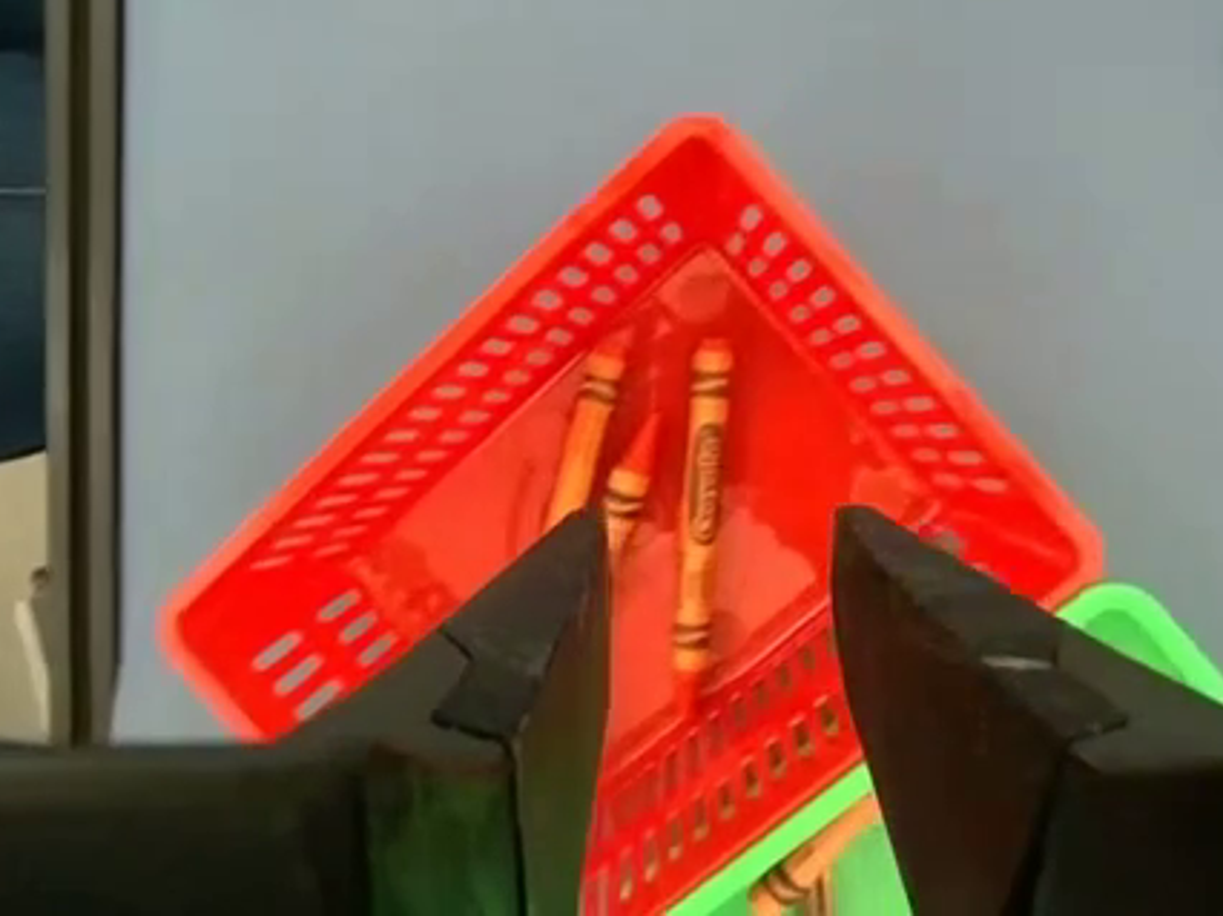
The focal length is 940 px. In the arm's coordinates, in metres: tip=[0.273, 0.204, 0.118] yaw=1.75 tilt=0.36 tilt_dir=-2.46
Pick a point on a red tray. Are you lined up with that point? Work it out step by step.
Red tray: at (673, 314)
Going straight down, the gripper lands at: (772, 450)
Offset right in the picture ~ -0.025 m
Offset up in the picture ~ 0.033 m
Picture right, in the arm's axes = (cos(yaw), sin(yaw)) = (cos(1.75), sin(1.75)) = (-0.178, 0.984)
Picture up, in the arm's axes = (-sin(yaw), cos(yaw)) = (-0.984, -0.178)
Move = offset right * picture right + offset up * picture up = -0.025 * (-0.178, 0.984) + 0.033 * (-0.984, -0.178) = (-0.028, -0.030) m
Goal = tip + move = (0.273, 0.204) + (-0.028, -0.030) = (0.245, 0.174) m
Distance to move = sqrt((-0.028)**2 + (-0.030)**2) = 0.041 m
Lined up (within 0.02 m)? 0.041 >= 0.02, so no
